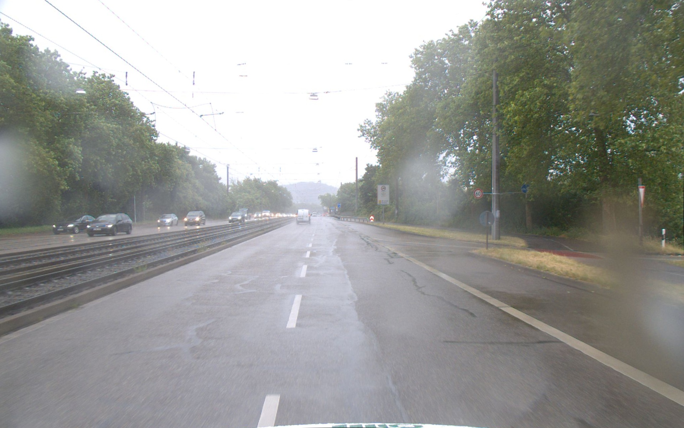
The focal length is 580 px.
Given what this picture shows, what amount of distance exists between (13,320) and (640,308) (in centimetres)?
920

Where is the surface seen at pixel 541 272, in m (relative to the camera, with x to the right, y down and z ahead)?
(4.99, 1.52, 14.80)

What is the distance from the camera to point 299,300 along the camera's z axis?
9.80 m

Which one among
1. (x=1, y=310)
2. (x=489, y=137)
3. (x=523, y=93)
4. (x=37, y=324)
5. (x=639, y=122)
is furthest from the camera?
(x=489, y=137)

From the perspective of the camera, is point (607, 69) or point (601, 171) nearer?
point (607, 69)

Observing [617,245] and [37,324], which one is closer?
[37,324]

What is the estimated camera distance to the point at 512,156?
38.5 m

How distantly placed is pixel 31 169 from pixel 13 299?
46147mm

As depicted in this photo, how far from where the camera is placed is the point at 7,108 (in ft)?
152

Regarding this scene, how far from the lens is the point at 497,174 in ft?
139

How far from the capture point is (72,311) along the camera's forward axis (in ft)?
28.6

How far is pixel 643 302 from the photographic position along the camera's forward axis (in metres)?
10.1

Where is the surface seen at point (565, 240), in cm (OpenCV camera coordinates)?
(1302, 170, 3440)

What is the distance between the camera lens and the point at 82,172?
60424 millimetres

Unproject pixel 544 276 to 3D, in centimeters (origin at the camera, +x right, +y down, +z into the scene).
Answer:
(476, 152, 1391)

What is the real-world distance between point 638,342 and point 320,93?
29.1 m

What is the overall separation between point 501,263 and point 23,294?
41.5 ft

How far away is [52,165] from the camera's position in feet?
152

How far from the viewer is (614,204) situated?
3764 centimetres

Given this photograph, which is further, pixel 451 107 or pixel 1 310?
pixel 451 107

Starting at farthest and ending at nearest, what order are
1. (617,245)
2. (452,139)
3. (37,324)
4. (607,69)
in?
1. (452,139)
2. (617,245)
3. (607,69)
4. (37,324)

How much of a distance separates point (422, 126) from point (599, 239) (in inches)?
1022

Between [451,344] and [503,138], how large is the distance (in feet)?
119
